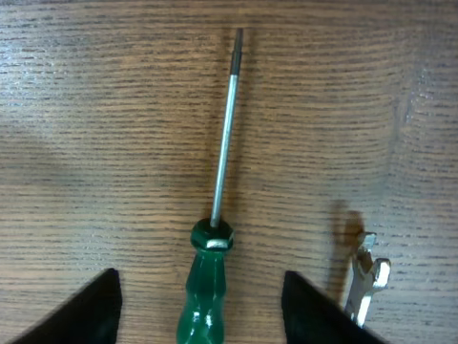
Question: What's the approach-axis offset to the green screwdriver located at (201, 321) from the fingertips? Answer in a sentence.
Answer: Along the gripper's pointing direction, the green screwdriver located at (201, 321) lies ahead of the fingertips by 0.8 centimetres.

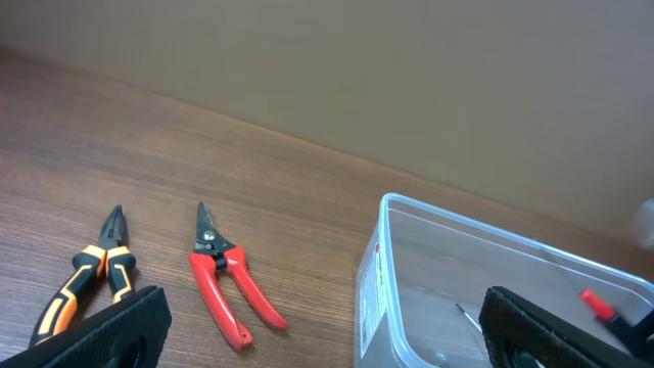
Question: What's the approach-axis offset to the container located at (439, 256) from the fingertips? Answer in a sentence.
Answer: Along the gripper's pointing direction, the container located at (439, 256) lies ahead of the fingertips by 21.0 centimetres.

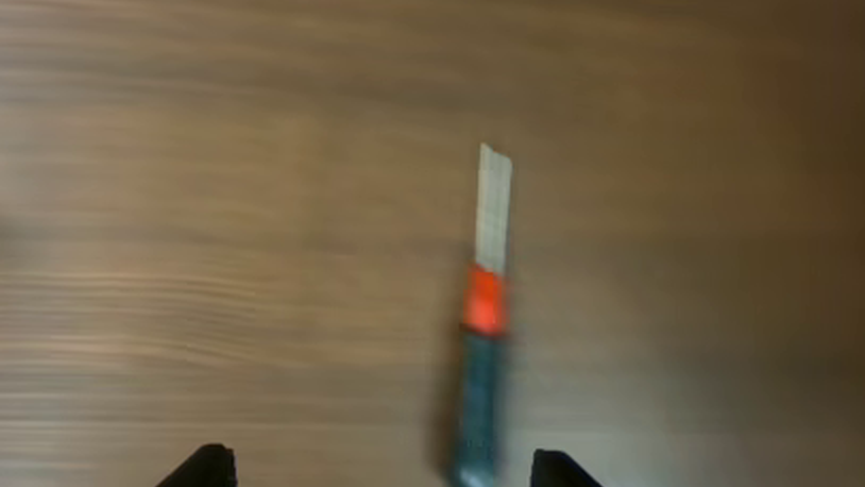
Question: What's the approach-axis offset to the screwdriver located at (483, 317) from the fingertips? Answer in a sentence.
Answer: Along the gripper's pointing direction, the screwdriver located at (483, 317) lies ahead of the fingertips by 16.5 centimetres.

